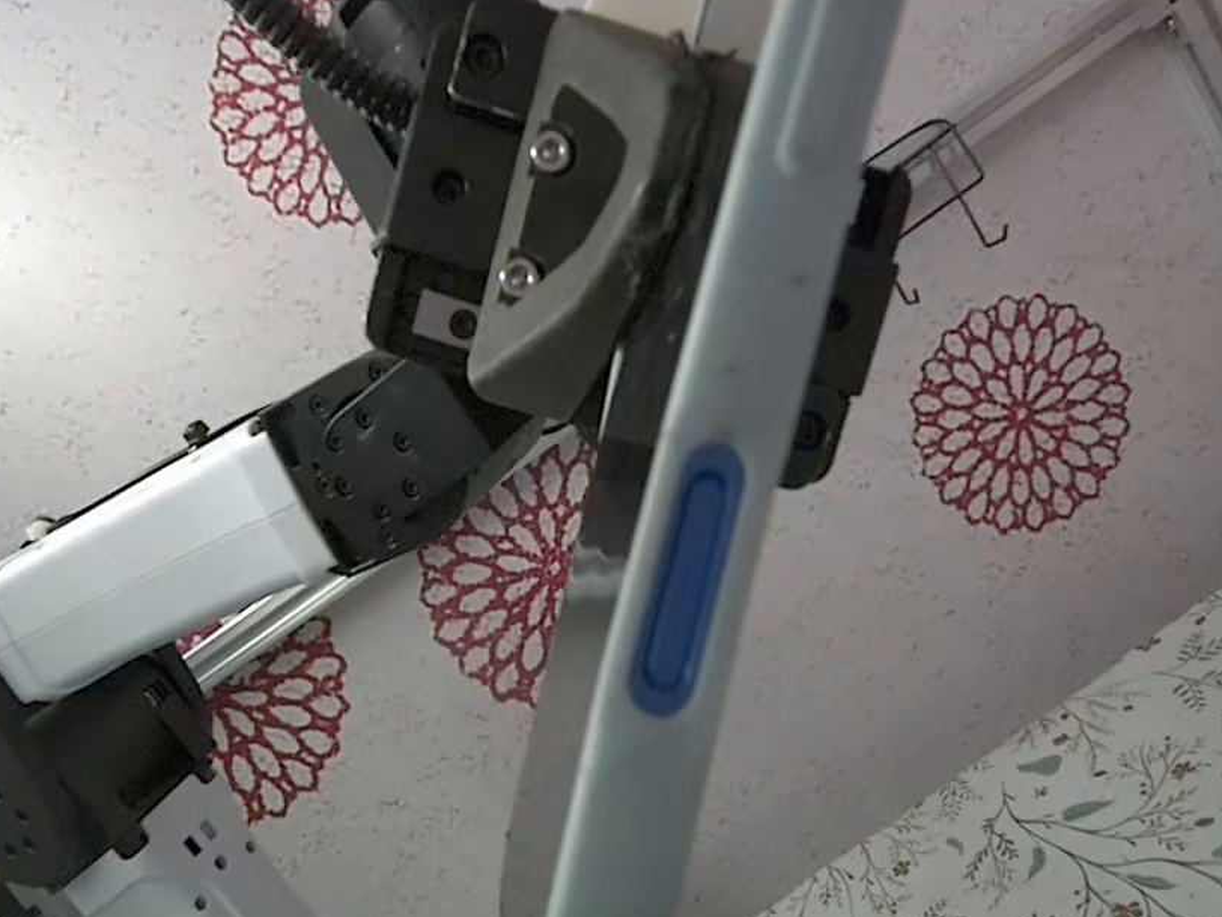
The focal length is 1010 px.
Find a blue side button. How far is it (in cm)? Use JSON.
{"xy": [670, 651], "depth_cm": 7.9}
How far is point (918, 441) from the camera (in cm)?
77.4
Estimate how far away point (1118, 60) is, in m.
0.748
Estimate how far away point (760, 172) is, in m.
0.078
